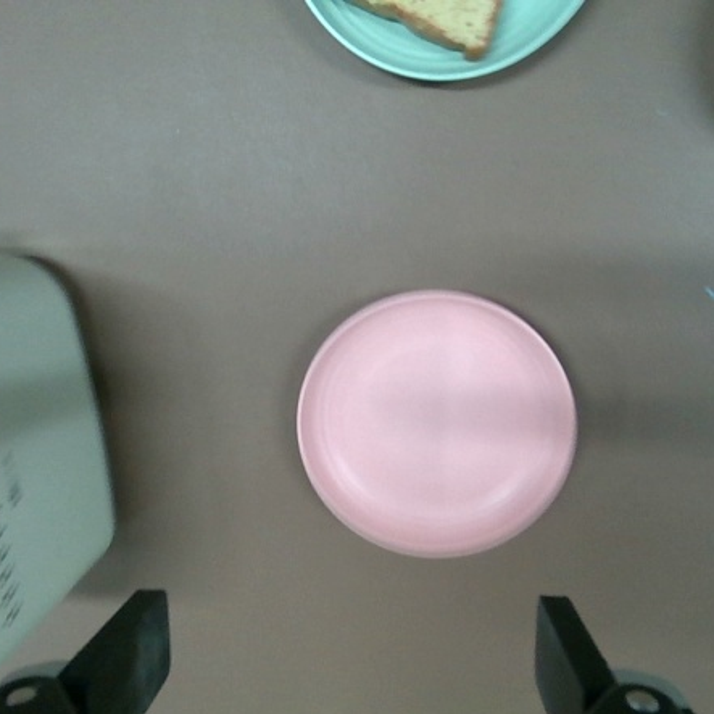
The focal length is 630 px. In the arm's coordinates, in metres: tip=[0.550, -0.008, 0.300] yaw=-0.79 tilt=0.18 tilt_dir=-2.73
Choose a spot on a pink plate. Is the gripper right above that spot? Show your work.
Pink plate: at (437, 403)
Going straight down, the gripper lands at: (405, 374)
Error right in the image ≈ 0.023 m
Error up in the image ≈ -0.022 m
Image right, in the arm's axes = (cos(yaw), sin(yaw)) = (cos(-0.79), sin(-0.79)) = (0.704, -0.710)
Image up, in the arm's axes = (-sin(yaw), cos(yaw)) = (0.710, 0.704)
Move = error right × image right + error up × image up = 0.023 × (0.704, -0.710) + (-0.022) × (0.710, 0.704) = (0.001, -0.032) m
New position = tip + move = (0.550, -0.008) + (0.001, -0.032) = (0.551, -0.040) m
Length of the move = √(0.001² + (-0.032)²) = 0.032 m
Lined up (within 0.02 m)? 0.032 ≥ 0.02, so no
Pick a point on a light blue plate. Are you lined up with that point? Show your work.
Light blue plate: at (526, 24)
Going straight down, the gripper lands at: (405, 374)
Error right in the image ≈ 0.078 m
Error up in the image ≈ 0.224 m
Image right, in the arm's axes = (cos(yaw), sin(yaw)) = (cos(-0.79), sin(-0.79)) = (0.704, -0.710)
Image up, in the arm's axes = (-sin(yaw), cos(yaw)) = (0.710, 0.704)
Move = error right × image right + error up × image up = 0.078 × (0.704, -0.710) + 0.224 × (0.710, 0.704) = (0.214, 0.102) m
New position = tip + move = (0.550, -0.008) + (0.214, 0.102) = (0.764, 0.094) m
Length of the move = √(0.214² + 0.102²) = 0.237 m
Lined up (within 0.02 m)? 0.237 ≥ 0.02, so no
